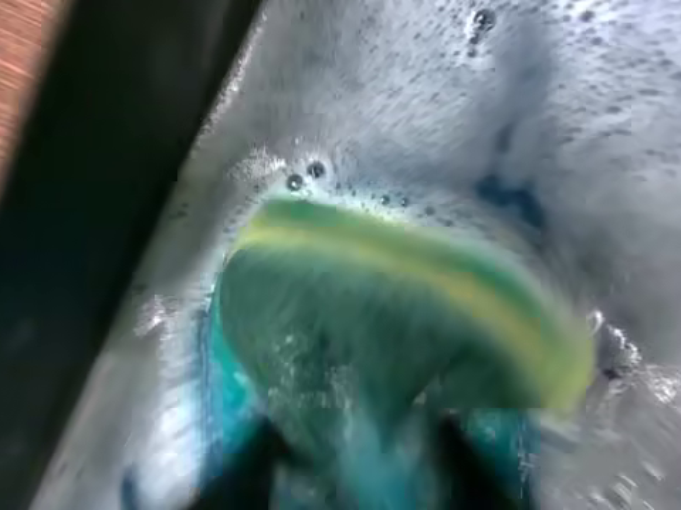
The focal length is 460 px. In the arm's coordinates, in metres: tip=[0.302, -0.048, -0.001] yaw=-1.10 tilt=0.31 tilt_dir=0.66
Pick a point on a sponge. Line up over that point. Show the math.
Sponge: at (388, 312)
Going straight down, the gripper lands at: (359, 394)
Gap right in the image ≈ 0.006 m
Gap up in the image ≈ 0.021 m
Image right, in the arm's axes = (cos(yaw), sin(yaw)) = (cos(-1.10), sin(-1.10)) = (0.454, -0.891)
Image up, in the arm's axes = (-sin(yaw), cos(yaw)) = (0.891, 0.454)
Move = gap right × image right + gap up × image up = 0.006 × (0.454, -0.891) + 0.021 × (0.891, 0.454) = (0.021, 0.004) m
Goal = tip + move = (0.302, -0.048) + (0.021, 0.004) = (0.323, -0.044) m
Distance to move = √(0.021² + 0.004²) = 0.021 m
Lined up before the move (within 0.02 m)? 0.021 ≥ 0.02, so no
